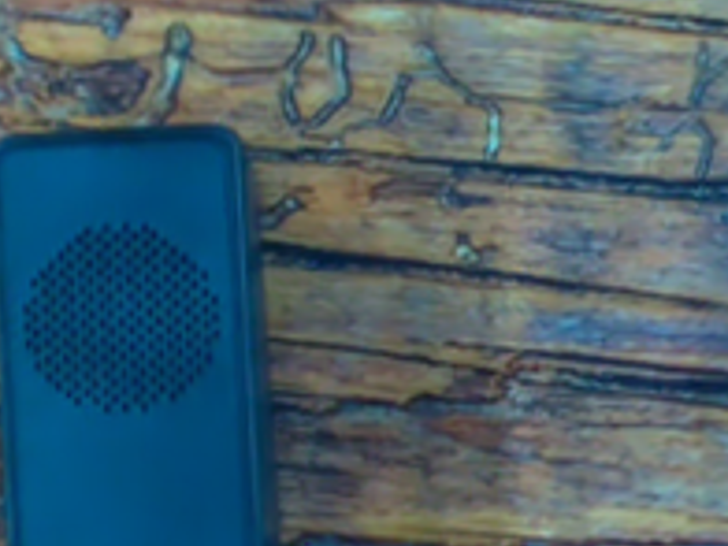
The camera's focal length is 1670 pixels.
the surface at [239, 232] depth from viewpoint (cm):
38.3
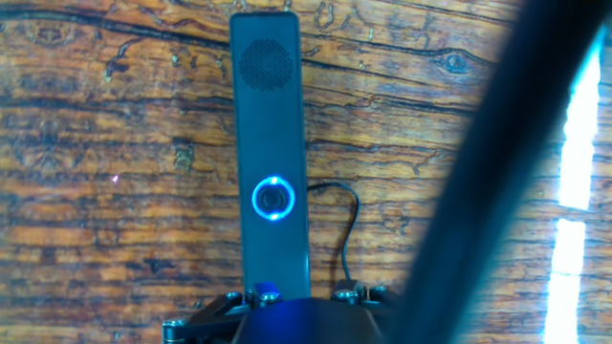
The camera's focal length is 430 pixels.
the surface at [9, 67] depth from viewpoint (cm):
39.3
